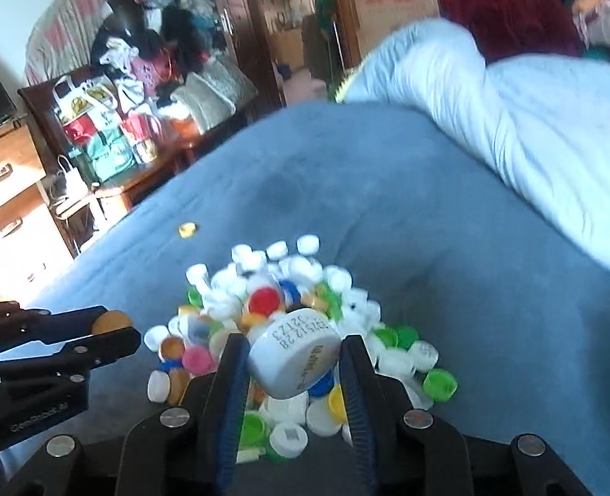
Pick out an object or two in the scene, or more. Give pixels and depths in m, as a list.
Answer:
- white printed cap (295, 360): 0.110 m

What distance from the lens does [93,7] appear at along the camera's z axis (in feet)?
4.693

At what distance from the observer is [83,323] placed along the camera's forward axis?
215mm

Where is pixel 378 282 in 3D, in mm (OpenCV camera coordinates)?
(92, 43, 472)

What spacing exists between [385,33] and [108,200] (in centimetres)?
138.0

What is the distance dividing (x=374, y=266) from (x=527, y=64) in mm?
925

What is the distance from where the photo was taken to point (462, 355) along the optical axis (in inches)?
13.81

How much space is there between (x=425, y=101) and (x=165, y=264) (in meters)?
0.725

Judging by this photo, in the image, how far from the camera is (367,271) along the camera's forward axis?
19.43 inches

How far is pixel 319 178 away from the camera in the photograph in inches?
30.17

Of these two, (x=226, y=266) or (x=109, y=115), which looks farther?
(x=109, y=115)

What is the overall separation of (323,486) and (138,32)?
74.35 inches

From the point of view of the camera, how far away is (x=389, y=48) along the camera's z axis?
1183 mm

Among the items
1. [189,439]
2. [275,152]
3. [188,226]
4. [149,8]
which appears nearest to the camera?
[189,439]

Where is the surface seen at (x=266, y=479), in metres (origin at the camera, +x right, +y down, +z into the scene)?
(-0.029, 0.184, 0.263)

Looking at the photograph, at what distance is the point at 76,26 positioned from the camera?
1.374m

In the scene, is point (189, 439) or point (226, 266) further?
point (226, 266)

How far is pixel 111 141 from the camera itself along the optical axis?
4.650 feet
